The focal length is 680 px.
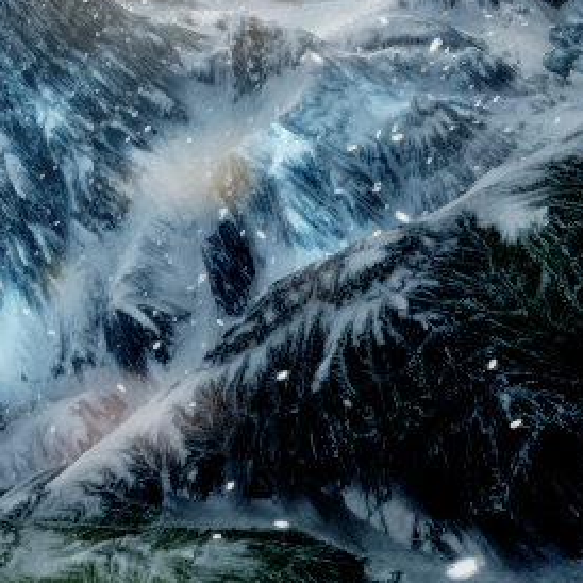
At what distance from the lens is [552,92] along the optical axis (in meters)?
16.1

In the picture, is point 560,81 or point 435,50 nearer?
point 560,81

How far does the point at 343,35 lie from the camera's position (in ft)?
72.7

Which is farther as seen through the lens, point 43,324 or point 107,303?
point 43,324

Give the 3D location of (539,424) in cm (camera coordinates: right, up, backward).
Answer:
(162, -89, -501)

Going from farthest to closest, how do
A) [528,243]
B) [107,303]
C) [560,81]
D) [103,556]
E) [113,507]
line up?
[107,303], [560,81], [113,507], [528,243], [103,556]

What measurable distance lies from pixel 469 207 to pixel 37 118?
1976cm

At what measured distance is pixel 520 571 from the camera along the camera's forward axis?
455 cm

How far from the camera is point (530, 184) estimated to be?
6.59m

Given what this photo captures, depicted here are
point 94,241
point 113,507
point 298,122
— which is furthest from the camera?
point 94,241

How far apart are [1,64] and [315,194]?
594 inches

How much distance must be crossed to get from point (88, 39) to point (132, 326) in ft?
41.8

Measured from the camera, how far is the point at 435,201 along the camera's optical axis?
13758 mm

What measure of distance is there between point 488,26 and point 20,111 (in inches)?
597

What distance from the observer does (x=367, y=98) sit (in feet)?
50.7

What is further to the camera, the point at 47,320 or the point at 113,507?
the point at 47,320

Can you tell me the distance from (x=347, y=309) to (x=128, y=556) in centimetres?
288

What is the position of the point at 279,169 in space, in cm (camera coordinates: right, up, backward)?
(-34, 263, -1472)

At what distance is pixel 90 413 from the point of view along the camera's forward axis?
16.7 metres

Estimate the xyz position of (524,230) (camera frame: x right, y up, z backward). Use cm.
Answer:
(181, 50, -593)

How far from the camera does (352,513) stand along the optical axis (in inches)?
212

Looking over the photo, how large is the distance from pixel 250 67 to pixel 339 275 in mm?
15388

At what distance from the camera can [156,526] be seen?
5993 mm
